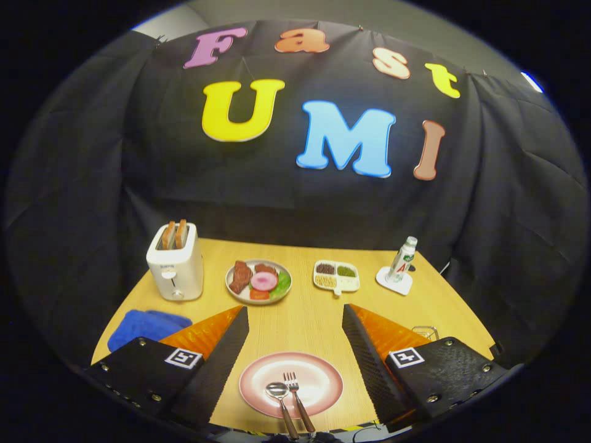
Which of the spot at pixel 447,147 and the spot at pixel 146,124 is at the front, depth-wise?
Of the spot at pixel 146,124 and the spot at pixel 447,147, the one nearer the lens is the spot at pixel 146,124.
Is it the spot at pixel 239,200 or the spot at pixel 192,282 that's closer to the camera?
Between the spot at pixel 239,200 and the spot at pixel 192,282, the one more in the foreground is the spot at pixel 192,282.
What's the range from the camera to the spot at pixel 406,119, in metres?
In this image, the depth of the spot at pixel 406,119 is roughly 0.623 m.
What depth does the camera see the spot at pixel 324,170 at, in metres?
The z-distance from the camera to the spot at pixel 324,170 is 0.716 m.
